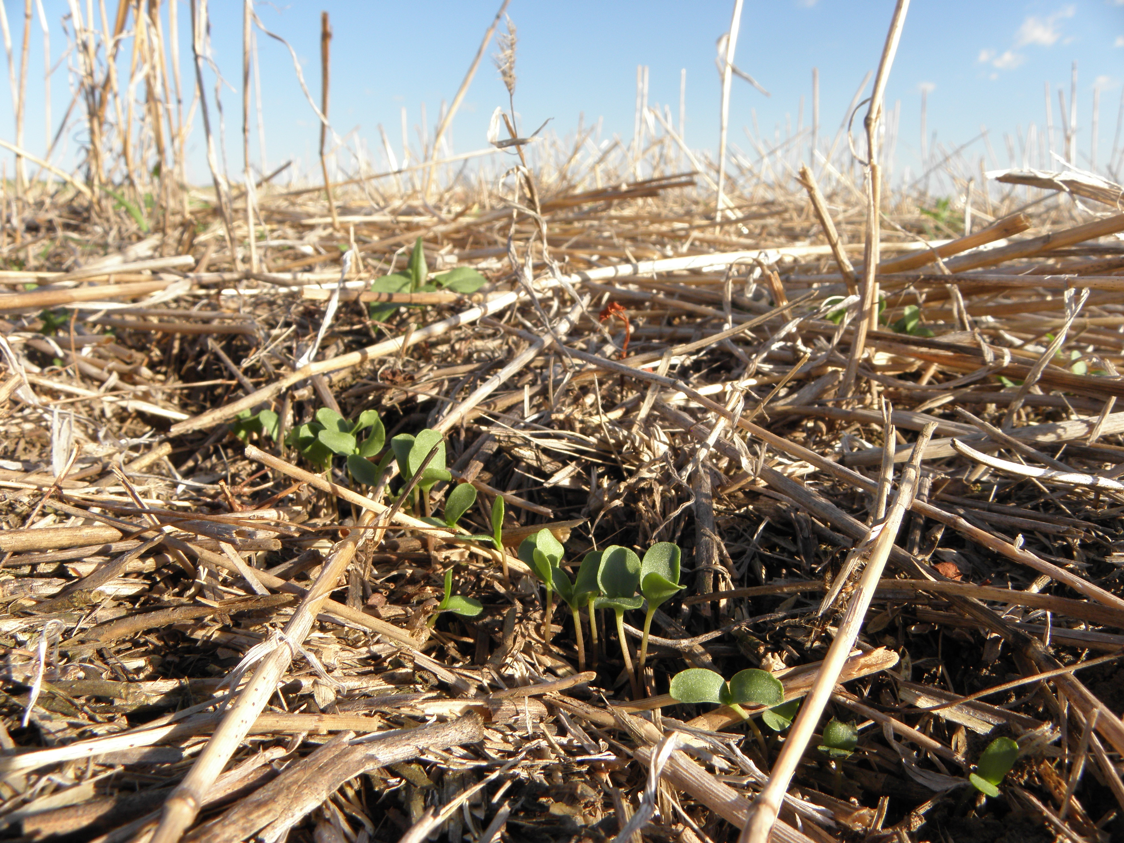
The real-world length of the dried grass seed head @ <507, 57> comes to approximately four centimetres.
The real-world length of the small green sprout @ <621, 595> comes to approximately six centimetres.
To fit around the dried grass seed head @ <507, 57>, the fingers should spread one centimetre.
